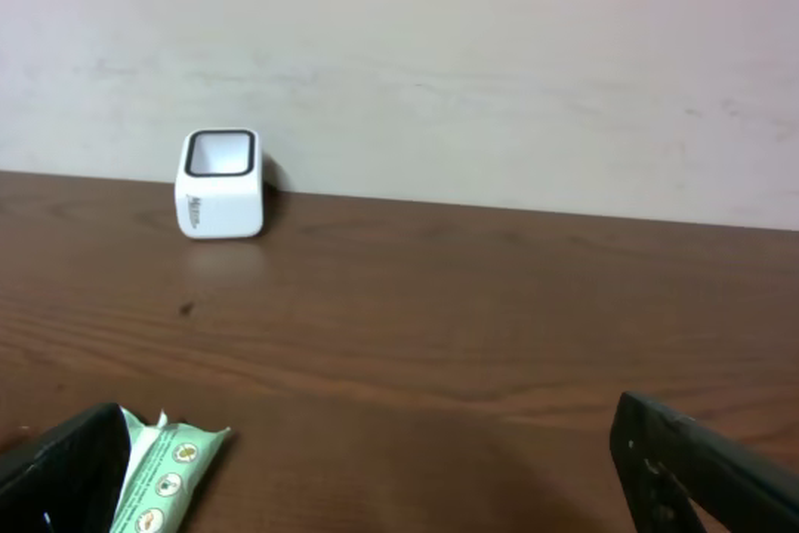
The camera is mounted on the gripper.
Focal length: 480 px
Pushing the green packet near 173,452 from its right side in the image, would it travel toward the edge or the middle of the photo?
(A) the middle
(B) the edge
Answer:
B
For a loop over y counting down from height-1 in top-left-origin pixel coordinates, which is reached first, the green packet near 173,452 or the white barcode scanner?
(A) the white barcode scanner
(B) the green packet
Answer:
B
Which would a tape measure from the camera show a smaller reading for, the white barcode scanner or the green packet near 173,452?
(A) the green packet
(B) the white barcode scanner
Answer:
A
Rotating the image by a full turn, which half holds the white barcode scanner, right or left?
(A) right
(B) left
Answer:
B
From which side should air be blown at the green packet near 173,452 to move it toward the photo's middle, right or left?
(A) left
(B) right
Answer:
A
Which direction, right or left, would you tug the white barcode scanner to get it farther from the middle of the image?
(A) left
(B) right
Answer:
A
